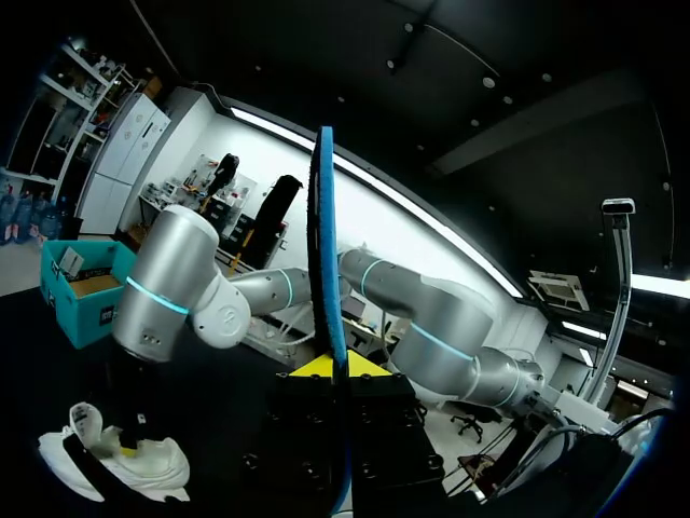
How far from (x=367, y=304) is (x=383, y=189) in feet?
5.490

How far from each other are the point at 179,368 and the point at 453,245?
3957 millimetres

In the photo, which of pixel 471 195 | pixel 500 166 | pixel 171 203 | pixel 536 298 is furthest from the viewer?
pixel 536 298

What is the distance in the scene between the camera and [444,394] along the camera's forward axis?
0.272 metres

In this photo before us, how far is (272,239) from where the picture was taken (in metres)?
2.555

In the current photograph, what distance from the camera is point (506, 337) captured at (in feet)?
12.289

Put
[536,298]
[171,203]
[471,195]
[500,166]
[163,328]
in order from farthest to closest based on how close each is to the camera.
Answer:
1. [536,298]
2. [471,195]
3. [171,203]
4. [500,166]
5. [163,328]

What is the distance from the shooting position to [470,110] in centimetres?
172.4

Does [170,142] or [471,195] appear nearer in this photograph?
[170,142]

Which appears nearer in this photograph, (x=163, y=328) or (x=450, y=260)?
(x=163, y=328)

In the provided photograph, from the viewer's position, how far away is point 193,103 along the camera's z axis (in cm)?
221.4

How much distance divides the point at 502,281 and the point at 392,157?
2.927 m

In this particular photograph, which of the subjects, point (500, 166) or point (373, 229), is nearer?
point (500, 166)

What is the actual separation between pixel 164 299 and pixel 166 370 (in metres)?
0.466

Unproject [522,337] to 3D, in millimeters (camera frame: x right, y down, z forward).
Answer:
(3724, 1505, 3468)

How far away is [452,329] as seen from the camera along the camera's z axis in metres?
0.284

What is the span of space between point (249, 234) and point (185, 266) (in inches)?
91.03

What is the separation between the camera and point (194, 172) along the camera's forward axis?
112.10 inches

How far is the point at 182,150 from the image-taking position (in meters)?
2.642

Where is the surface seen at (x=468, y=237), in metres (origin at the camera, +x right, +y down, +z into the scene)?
(1.987, -0.423, 3.209)

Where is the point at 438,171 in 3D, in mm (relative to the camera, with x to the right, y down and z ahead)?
(1291, -1268, 2713)

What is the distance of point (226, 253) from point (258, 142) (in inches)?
72.04

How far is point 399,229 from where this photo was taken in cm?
341.9
